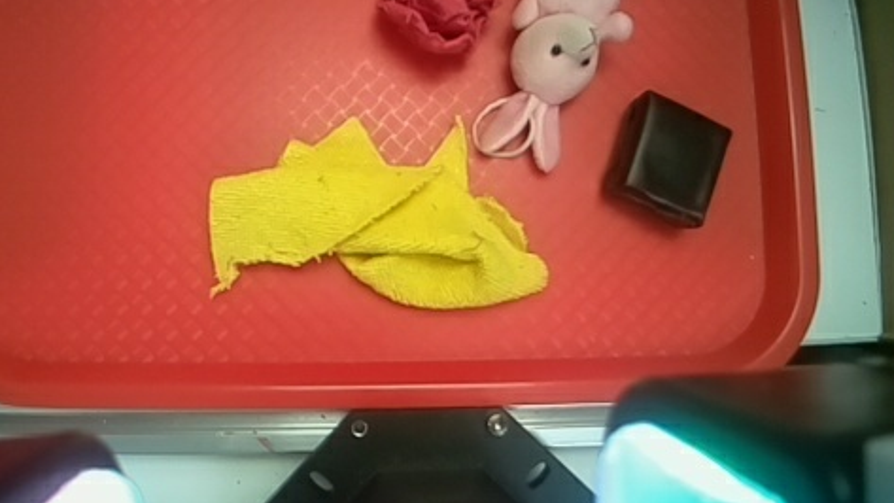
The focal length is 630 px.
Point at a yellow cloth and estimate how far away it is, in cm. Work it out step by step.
Pixel: (369, 224)
Edge pixels: (210, 211), (511, 216)
Size in pixels = sqrt((511 - 210)^2 + (216 - 211)^2) = 301 px
Physical size: about 13.3 cm
Distance from the camera = focal length * physical size / size in pixels = 630 * 13.3 / 301 = 27.8 cm
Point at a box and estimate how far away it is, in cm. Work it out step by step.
Pixel: (670, 159)
Edge pixels: (648, 210), (689, 109)
Size in pixels = sqrt((689 - 648)^2 + (210 - 109)^2) = 109 px
Physical size: about 4.8 cm
Distance from the camera = focal length * physical size / size in pixels = 630 * 4.8 / 109 = 27.7 cm
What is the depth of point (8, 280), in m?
0.278
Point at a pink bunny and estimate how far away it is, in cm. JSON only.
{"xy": [567, 40], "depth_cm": 25.4}
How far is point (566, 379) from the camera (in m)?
0.272
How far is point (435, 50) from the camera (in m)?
0.260
